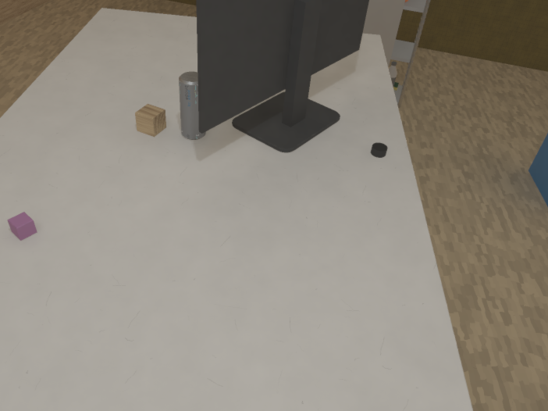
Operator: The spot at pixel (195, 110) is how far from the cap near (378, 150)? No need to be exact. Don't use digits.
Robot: Three hundred ninety-one millimetres.
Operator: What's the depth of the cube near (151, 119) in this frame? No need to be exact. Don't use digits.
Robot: One thousand thirty-seven millimetres.
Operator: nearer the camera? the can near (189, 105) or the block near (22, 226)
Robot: The block.
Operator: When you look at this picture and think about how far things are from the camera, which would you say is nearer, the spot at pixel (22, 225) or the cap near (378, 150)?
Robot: The spot at pixel (22, 225).
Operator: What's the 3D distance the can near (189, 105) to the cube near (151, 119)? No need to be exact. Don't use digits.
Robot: Ninety-two millimetres.
